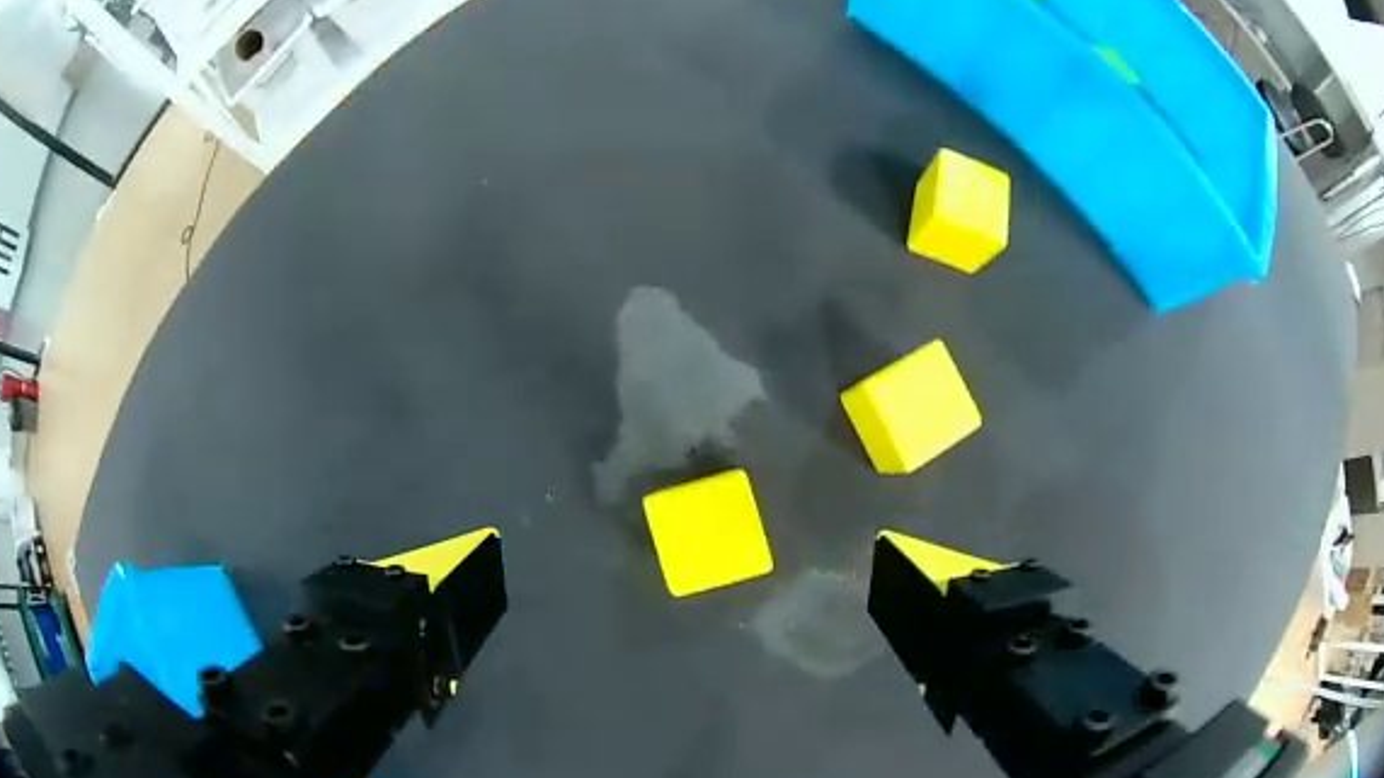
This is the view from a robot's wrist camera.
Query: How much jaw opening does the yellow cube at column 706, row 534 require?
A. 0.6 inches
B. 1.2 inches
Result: B. 1.2 inches
